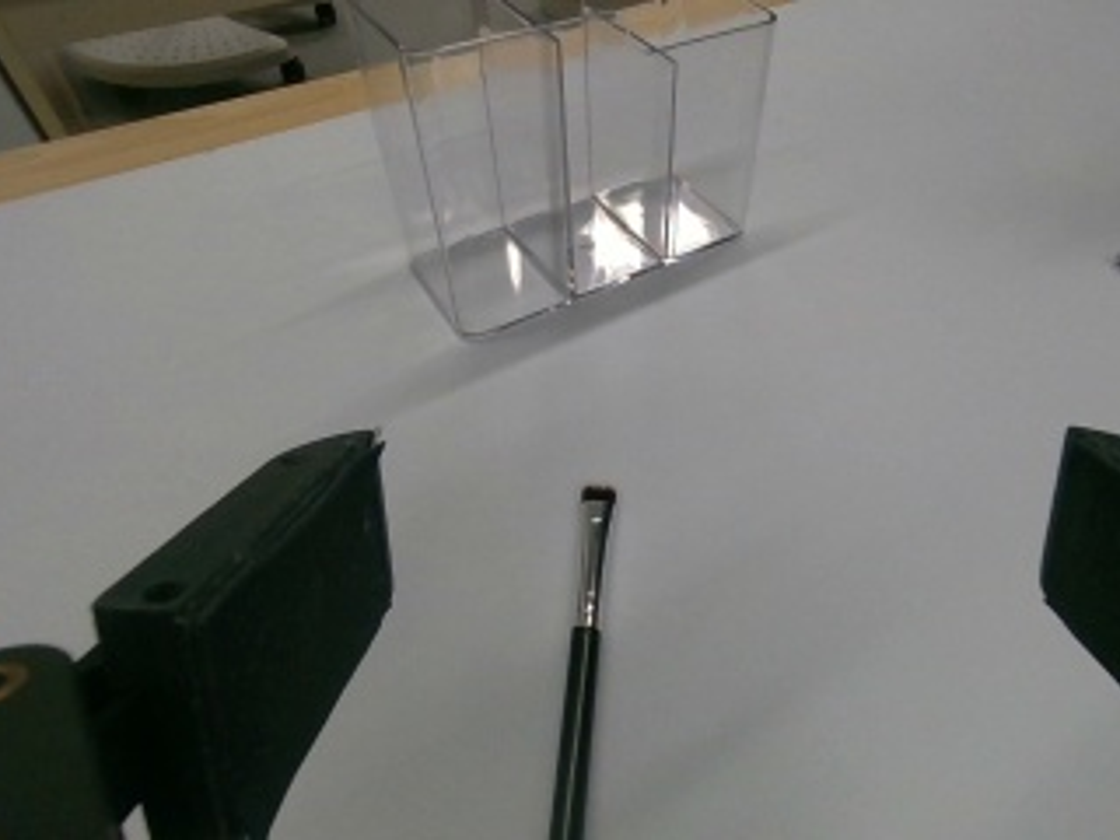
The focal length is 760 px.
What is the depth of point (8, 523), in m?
0.22
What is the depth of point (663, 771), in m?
0.17
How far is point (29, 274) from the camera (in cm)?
29.3
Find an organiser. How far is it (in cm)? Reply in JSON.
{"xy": [568, 113], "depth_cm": 23.0}
